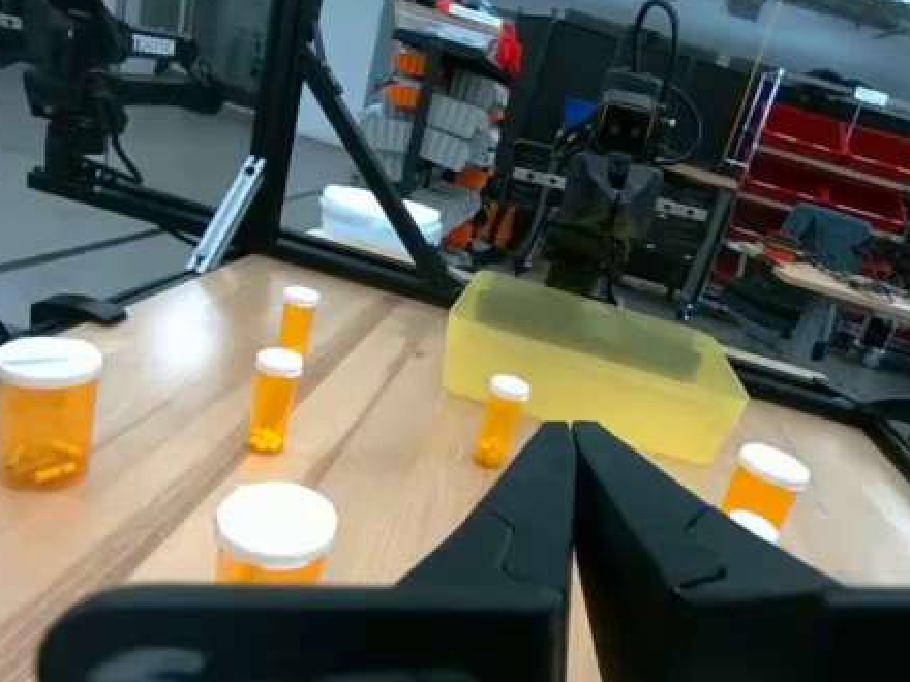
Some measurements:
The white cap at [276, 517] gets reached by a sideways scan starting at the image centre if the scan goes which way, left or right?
left
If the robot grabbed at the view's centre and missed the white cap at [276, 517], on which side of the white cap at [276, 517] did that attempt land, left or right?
right
